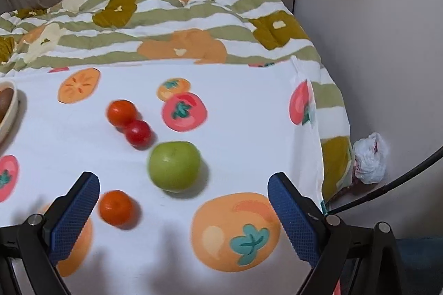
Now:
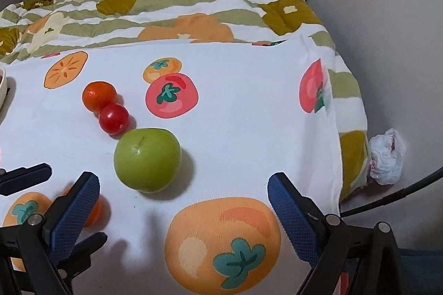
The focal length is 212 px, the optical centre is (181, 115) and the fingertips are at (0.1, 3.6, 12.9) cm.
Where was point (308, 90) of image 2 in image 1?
[297, 105]
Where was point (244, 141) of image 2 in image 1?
[247, 149]
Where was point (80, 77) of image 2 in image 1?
[96, 94]
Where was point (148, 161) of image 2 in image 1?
[178, 168]
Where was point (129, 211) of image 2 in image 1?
[158, 208]
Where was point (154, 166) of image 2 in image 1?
[182, 172]
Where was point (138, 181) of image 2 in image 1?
[169, 183]
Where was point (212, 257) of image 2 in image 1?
[229, 240]
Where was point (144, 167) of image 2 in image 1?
[175, 172]
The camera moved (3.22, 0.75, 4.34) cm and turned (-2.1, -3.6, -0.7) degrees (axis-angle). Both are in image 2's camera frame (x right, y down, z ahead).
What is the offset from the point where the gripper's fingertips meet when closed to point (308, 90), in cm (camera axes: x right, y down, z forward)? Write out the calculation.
Match in image 1: (297, 105)
Lens distortion: too large to triangulate
Depth by eye ≈ 18.9 cm
Right of the camera ≈ 13.1 cm
Down from the camera ≈ -2.7 cm
Offset = (right, down, depth) - fingertips = (13.1, -2.7, 18.9) - (0.1, 3.6, 12.9) = (13.0, -6.3, 6.0) cm
Between the fingers? no
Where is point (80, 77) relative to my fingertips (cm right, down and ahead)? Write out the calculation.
Match in image 1: (96, 94)
Lens distortion: too large to triangulate
Depth by eye ≈ 27.8 cm
Right of the camera ≈ -14.5 cm
Down from the camera ≈ -5.5 cm
Offset = (right, down, depth) - fingertips = (-14.5, -5.5, 27.8) - (0.1, 3.6, 12.9) = (-14.6, -9.1, 14.9) cm
Between the fingers? no
